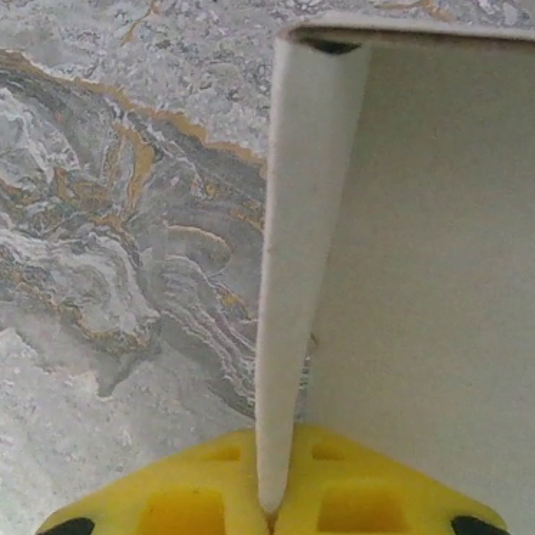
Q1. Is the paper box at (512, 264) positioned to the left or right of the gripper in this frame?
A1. right

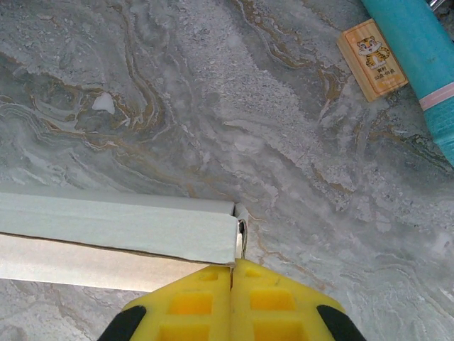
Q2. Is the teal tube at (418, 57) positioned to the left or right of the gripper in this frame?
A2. right

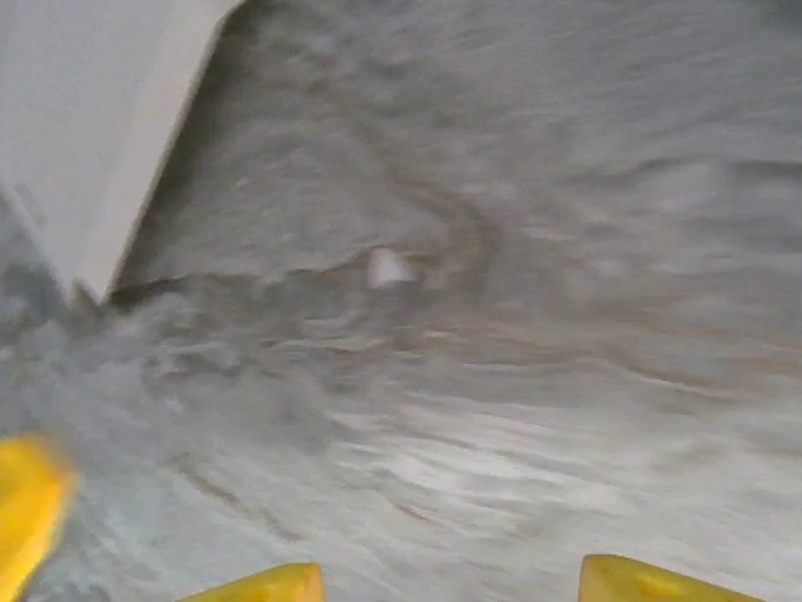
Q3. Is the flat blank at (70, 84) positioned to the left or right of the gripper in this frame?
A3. left

